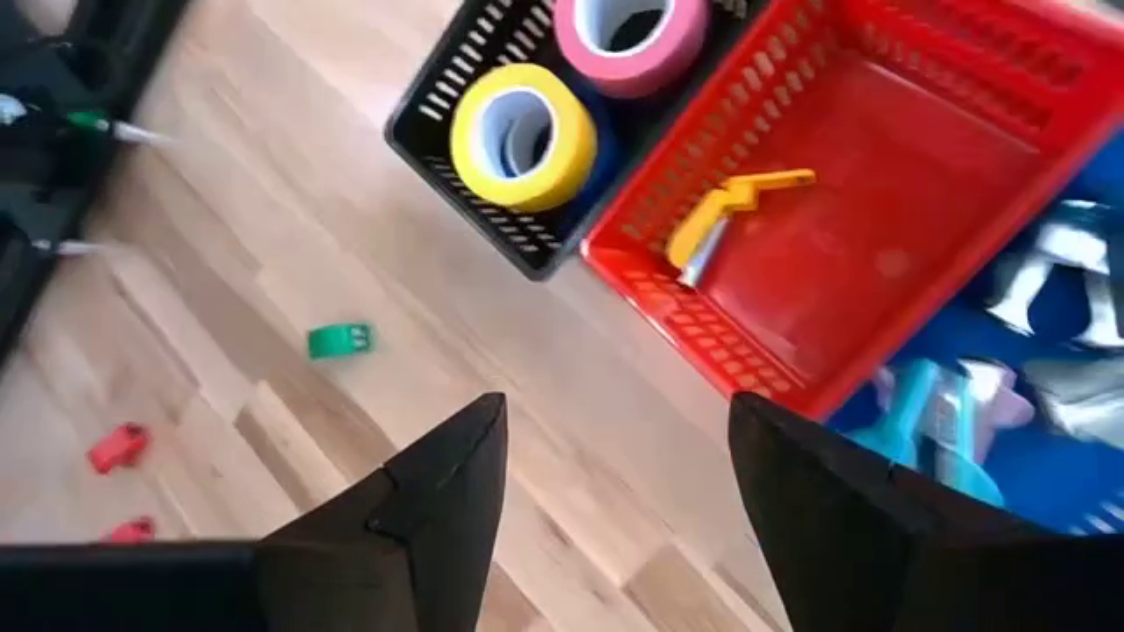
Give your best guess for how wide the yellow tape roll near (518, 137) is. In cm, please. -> 6.7 cm
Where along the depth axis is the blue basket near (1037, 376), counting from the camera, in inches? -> 8.0 in
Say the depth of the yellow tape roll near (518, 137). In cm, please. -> 27.3 cm
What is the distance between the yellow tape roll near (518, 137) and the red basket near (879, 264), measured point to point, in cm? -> 17.0 cm
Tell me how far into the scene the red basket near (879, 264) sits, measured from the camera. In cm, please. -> 23.3 cm
